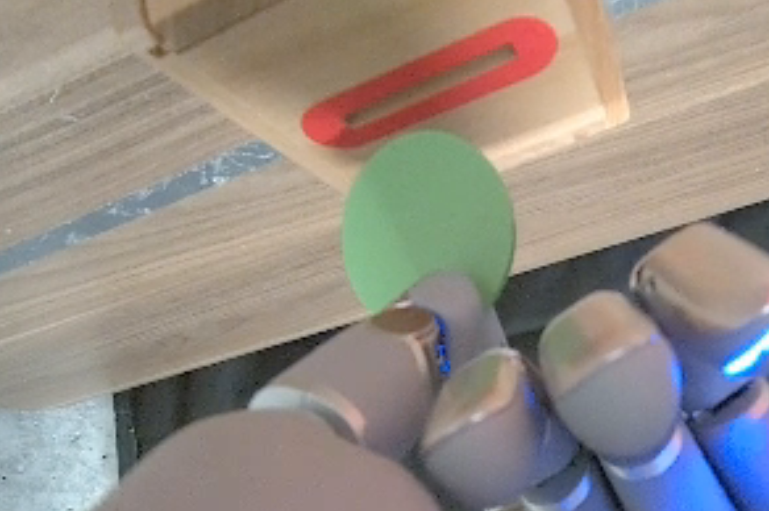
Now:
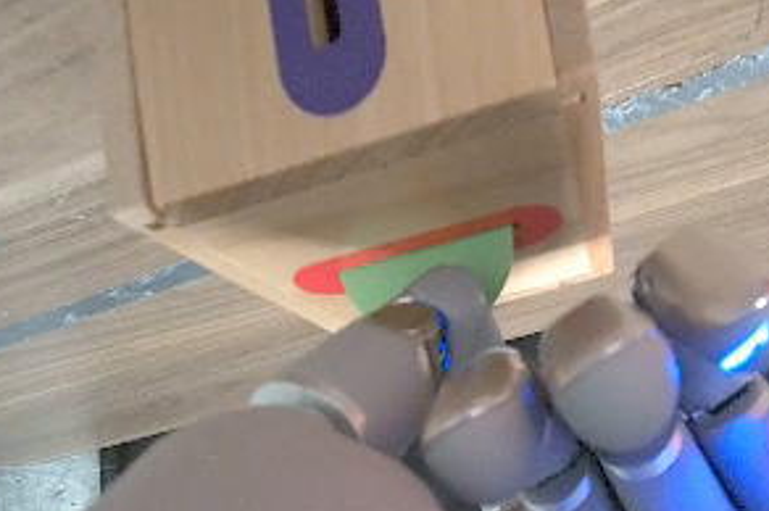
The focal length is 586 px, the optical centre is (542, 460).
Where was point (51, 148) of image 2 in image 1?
[38, 36]
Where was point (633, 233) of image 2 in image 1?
[636, 148]
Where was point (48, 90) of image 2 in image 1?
out of view
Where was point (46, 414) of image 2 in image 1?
[57, 351]
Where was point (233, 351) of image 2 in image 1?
[235, 281]
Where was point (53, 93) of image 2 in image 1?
out of view
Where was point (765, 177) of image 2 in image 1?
[764, 83]
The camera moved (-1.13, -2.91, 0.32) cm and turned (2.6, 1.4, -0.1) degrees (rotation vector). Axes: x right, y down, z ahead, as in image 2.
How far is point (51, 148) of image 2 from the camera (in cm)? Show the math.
Match in image 1: (38, 36)
Lens distortion: small, but non-square pixels can throw off triangulation
Estimated depth ≈ 21.4 cm
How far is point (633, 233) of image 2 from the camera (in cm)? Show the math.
Match in image 1: (636, 148)
Lens distortion: small, but non-square pixels can throw off triangulation
Estimated depth ≈ 37.4 cm
